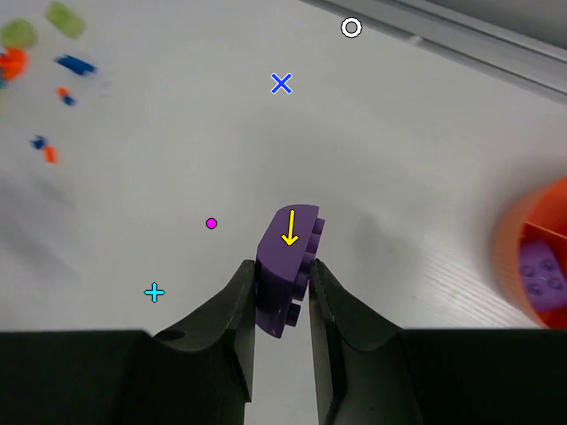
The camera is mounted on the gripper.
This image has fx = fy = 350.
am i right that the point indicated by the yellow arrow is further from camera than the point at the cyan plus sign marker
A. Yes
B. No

B.

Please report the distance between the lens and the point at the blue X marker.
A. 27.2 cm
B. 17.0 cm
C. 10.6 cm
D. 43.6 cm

D.

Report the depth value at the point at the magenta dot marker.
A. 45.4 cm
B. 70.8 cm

A.

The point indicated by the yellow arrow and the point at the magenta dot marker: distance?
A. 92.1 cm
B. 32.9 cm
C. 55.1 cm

B.

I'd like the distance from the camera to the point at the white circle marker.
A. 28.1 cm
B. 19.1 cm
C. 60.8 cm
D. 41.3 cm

D.

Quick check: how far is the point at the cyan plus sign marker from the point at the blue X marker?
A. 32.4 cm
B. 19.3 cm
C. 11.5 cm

A.

